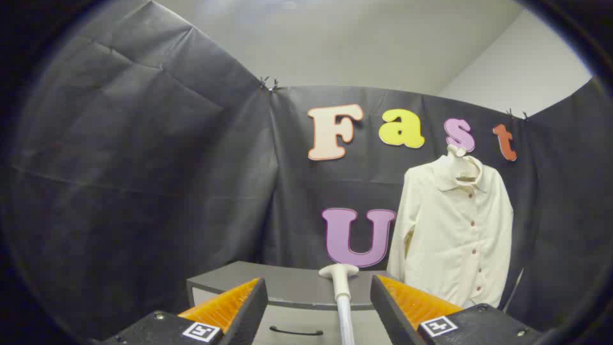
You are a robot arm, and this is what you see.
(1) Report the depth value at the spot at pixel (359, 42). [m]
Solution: 1.805 meters.
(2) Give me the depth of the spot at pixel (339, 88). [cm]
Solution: 109.2 centimeters.
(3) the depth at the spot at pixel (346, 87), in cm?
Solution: 109.1 centimeters.
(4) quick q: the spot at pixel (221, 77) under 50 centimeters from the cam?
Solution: No.
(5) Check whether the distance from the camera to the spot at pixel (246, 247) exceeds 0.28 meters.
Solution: Yes.
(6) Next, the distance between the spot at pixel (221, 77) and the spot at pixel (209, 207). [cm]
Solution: 56.3 centimeters.
